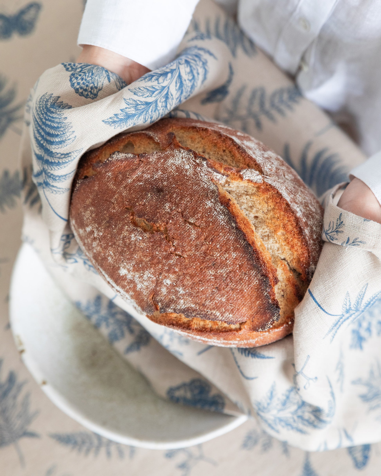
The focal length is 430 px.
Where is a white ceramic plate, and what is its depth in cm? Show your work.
Position in the image: (96, 369)
Edges: (12, 297), (189, 445)
Size in pixels = √((189 − 12)² + (445 − 297)²) = 231 px
Actual size ≈ 26.5 cm
Depth = focal length × actual size ÷ size in pixels = 430 × 26.5 ÷ 231 = 49.3 cm
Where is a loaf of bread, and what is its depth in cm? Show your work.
Position in the image: (199, 229)
Edges: (81, 158), (304, 293)
Size in pixels = √((304 − 81)² + (293 − 158)²) = 261 px
Actual size ≈ 21.4 cm
Depth = focal length × actual size ÷ size in pixels = 430 × 21.4 ÷ 261 = 35.3 cm
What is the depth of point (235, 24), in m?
0.50
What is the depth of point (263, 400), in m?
0.41
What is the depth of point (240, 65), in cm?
49.4
